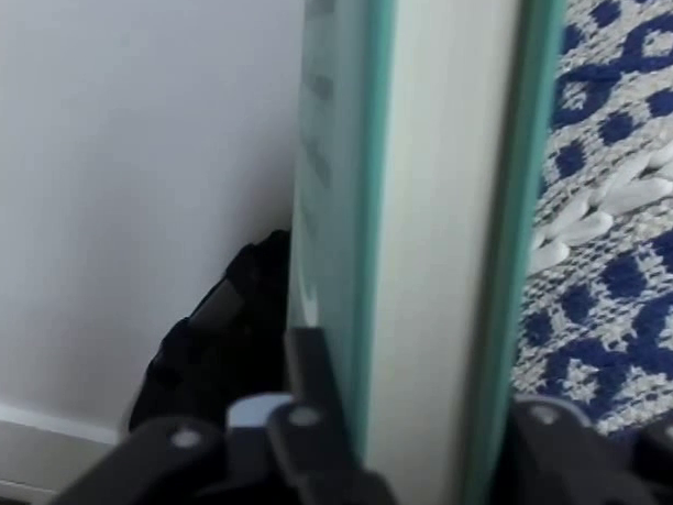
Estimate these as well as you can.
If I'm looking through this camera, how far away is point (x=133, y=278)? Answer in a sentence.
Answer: The distance between the lens and point (x=133, y=278) is 95.4 cm.
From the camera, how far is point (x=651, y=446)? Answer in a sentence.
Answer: Relative to the camera, point (x=651, y=446) sits at a depth of 12.4 cm.
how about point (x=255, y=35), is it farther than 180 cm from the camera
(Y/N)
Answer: N
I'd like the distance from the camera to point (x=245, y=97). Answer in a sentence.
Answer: Point (x=245, y=97) lies at roughly 83.0 cm from the camera.
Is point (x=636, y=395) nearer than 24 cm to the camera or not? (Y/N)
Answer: N
